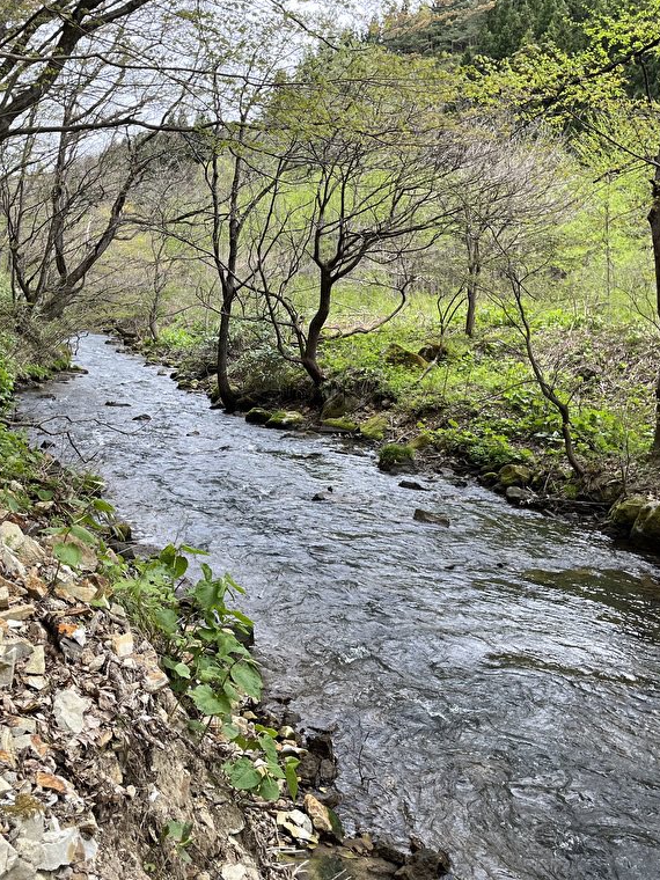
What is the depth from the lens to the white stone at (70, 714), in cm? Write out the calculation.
Edge pixels: (70, 688), (70, 734)
Physical span parallel to the image plane ≈ 17.4 cm
Span in the image = 734 − 688 = 46 px
Focal length ≈ 710 px
Depth = focal length × physical span / span in the image = 710 × 17.4 / 46 = 268.6 cm
